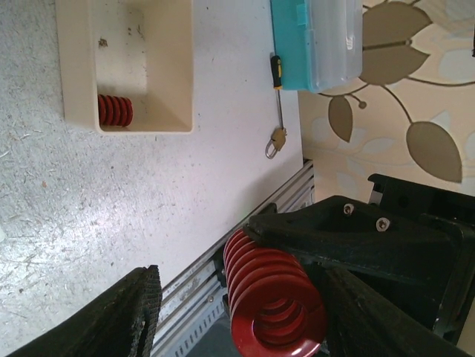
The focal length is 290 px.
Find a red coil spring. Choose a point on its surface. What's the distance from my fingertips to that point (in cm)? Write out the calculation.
Where the fingertips would meet: pixel (244, 284), depth ≈ 9.5 cm
Red coil spring: pixel (276, 305), depth ≈ 9.3 cm
Forward = object depth - fingertip depth = 9.3 - 9.5 = -0.2 cm
Right of the fingertips ≈ 1.0 cm
Down from the fingertips ≈ 0.6 cm
Straight-line distance = sqrt(forward^2 + right^2 + down^2) = sqrt((-0.2)^2 + 1.0^2 + 0.6^2) = 1.2 cm
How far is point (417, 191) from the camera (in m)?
0.141
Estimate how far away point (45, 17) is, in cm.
25.2
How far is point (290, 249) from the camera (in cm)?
10.1
